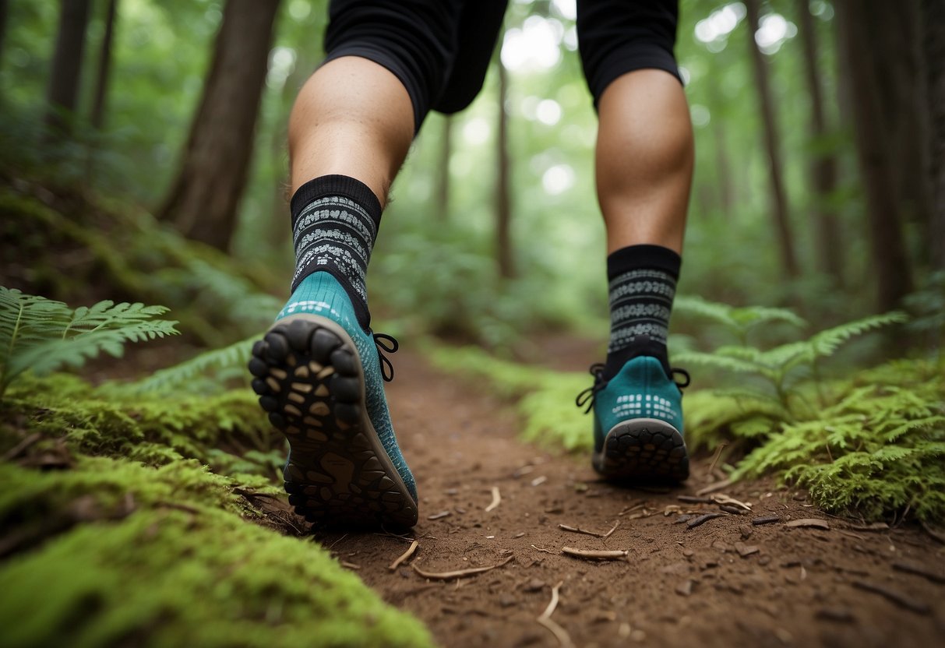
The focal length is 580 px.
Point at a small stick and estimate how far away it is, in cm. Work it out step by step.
Position in the image: (457, 572)
Edges: (414, 571), (514, 556)
Size in the image = √((514 - 414)² + (571 - 556)²) = 101 px
Real size ≈ 9.0 cm
Depth = focal length · real size / size in the image = 580 · 9.0 / 101 = 51.7 cm
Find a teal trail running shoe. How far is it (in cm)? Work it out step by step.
Position in the image: (333, 410)
Edges: (298, 285), (367, 525)
Size in the image = √((367 - 298)² + (525 - 285)²) = 250 px
Real size ≈ 21.8 cm
Depth = focal length · real size / size in the image = 580 · 21.8 / 250 = 50.6 cm
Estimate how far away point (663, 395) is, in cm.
67.9
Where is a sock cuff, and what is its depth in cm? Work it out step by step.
Position in the image: (336, 190)
Edges: (293, 194), (377, 198)
Size in the image = √((377 - 293)² + (198 - 194)²) = 84 px
Real size ≈ 8.2 cm
Depth = focal length · real size / size in the image = 580 · 8.2 / 84 = 56.6 cm
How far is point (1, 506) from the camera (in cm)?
35.4
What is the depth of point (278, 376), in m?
0.473
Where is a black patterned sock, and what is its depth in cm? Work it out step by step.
Position in the image: (336, 234)
Edges: (325, 176), (364, 329)
Size in the image = √((364 - 325)² + (329 - 176)²) = 158 px
Real size ≈ 15.4 cm
Depth = focal length · real size / size in the image = 580 · 15.4 / 158 = 56.5 cm
